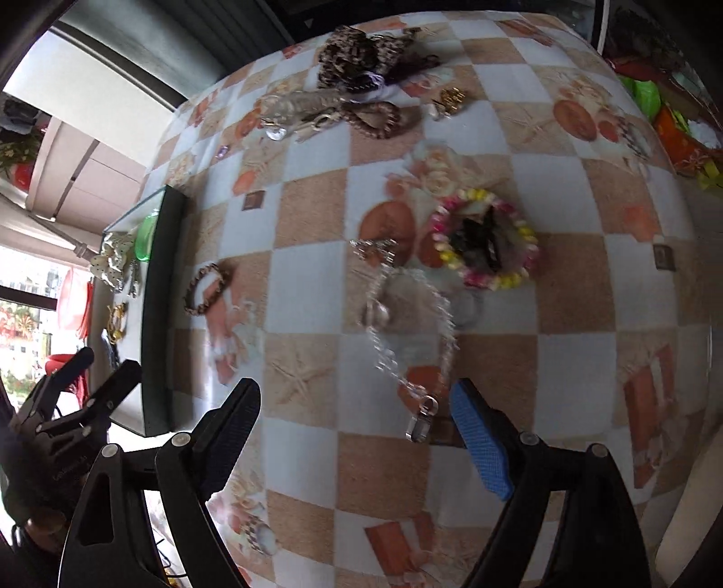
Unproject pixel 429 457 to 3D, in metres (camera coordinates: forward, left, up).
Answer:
(0.152, -0.047, -0.093)

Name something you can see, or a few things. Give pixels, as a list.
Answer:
- colourful bead bracelet [486, 240]
- clear bead chain [407, 317]

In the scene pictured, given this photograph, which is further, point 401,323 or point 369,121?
point 369,121

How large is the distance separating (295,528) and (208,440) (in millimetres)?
174

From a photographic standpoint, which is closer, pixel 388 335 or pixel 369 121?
pixel 388 335

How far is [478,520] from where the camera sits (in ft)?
0.432

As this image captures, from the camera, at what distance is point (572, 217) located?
0.454ft

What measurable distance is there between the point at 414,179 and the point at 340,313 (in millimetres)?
110

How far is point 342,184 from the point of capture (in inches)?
7.98

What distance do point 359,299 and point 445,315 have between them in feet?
0.187

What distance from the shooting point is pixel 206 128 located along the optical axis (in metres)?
0.306

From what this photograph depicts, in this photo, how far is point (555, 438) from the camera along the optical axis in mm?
125

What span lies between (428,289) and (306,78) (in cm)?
30.1

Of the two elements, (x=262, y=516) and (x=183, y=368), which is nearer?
(x=262, y=516)

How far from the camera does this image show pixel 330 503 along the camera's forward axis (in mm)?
168

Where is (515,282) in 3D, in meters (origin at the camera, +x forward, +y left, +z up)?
(0.143, -0.095, 0.015)

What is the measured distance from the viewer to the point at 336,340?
18.5 centimetres

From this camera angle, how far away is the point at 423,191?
0.589 feet
